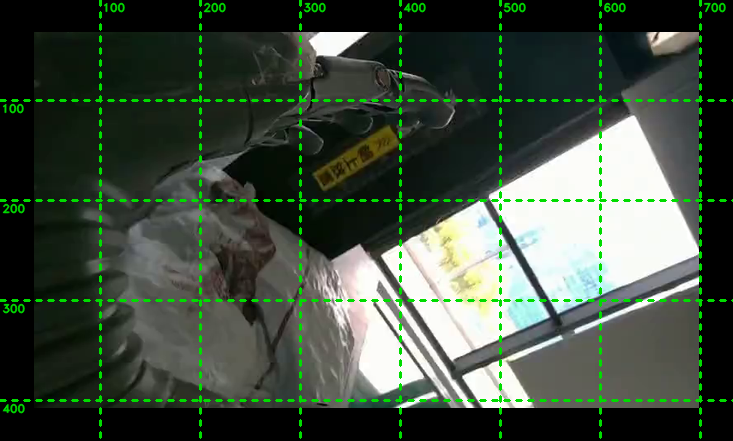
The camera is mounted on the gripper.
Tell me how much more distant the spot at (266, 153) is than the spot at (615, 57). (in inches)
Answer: Around 3.1 inches
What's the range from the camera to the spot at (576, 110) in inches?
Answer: Around 11.6 inches
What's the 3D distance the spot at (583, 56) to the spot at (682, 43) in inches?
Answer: Around 2.7 inches
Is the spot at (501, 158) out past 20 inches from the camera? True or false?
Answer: False
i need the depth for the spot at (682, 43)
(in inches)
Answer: Around 10.6 inches
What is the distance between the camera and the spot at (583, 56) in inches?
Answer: Around 11.1 inches
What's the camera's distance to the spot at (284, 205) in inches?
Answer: Around 14.6 inches
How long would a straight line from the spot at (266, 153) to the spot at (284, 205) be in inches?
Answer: Around 2.2 inches
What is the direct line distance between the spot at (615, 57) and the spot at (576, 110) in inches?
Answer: Around 1.9 inches
